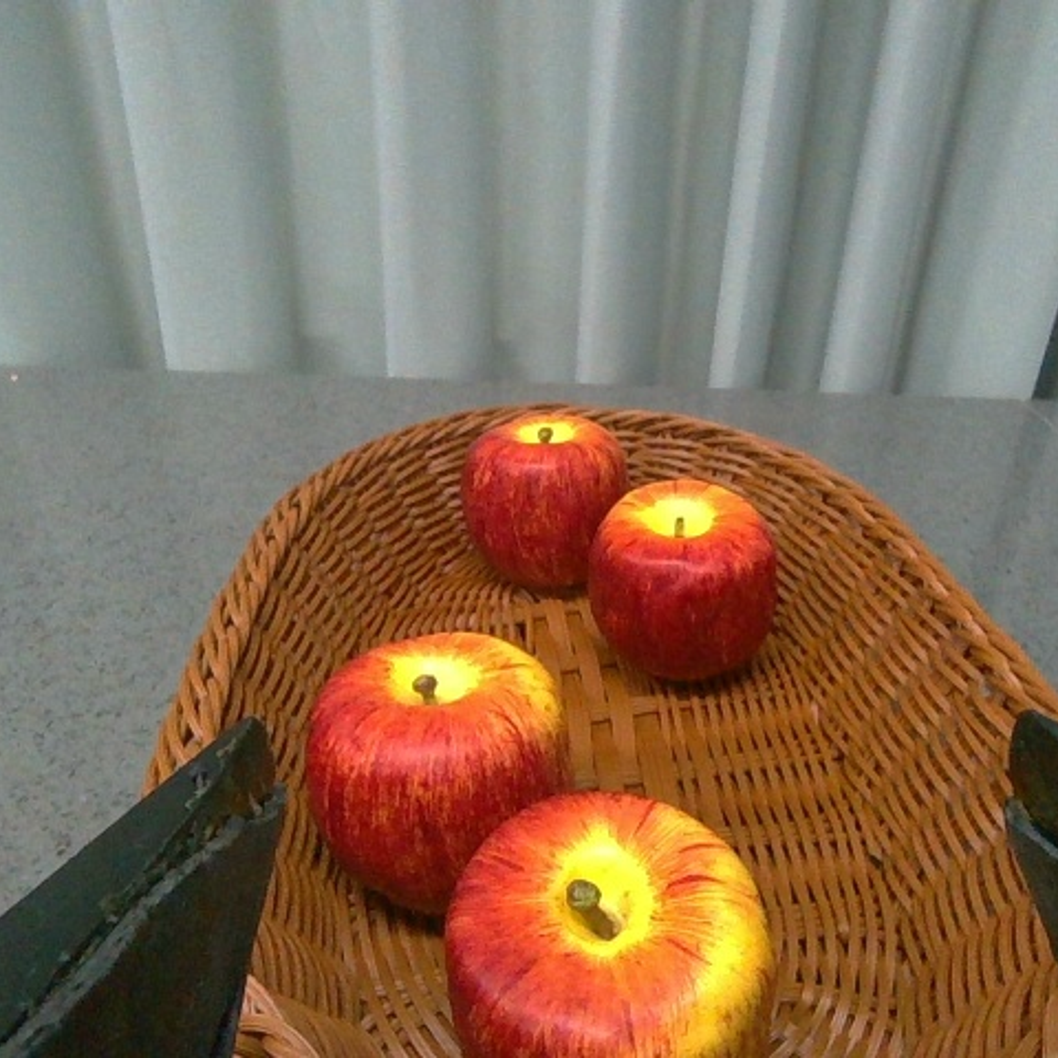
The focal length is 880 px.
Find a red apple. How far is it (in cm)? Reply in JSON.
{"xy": [543, 474], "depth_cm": 34.5}
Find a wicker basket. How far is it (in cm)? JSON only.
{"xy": [843, 761], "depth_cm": 29.5}
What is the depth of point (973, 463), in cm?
55.0
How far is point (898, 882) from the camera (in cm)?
25.0
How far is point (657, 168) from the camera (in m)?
0.604
